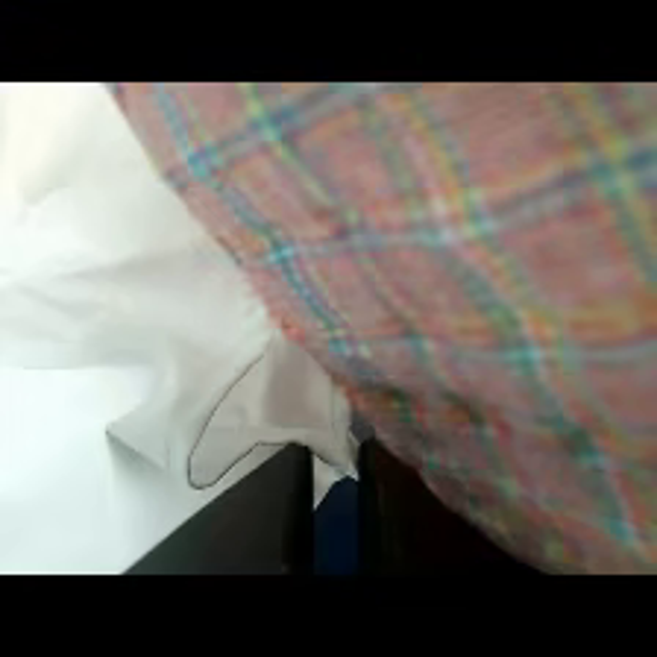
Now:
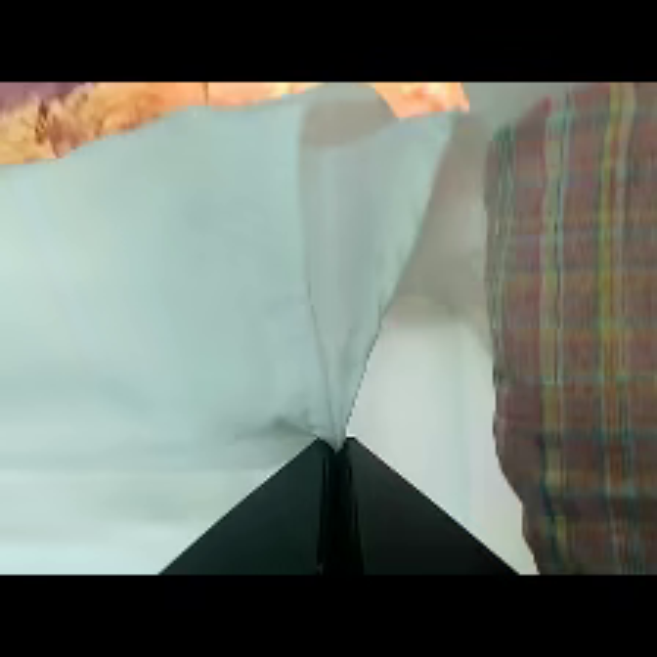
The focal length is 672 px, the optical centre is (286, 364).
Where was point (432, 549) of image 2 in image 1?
on the gripper
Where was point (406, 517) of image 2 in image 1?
on the gripper
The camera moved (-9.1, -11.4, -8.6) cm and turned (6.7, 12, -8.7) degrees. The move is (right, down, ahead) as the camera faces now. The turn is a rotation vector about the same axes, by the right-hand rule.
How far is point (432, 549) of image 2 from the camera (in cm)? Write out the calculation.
In image 1: it moves with the camera, so can't triangulate
Depth ~ 11.1 cm
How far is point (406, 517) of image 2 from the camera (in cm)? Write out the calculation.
In image 1: it moves with the camera, so can't triangulate
Depth ~ 12.4 cm
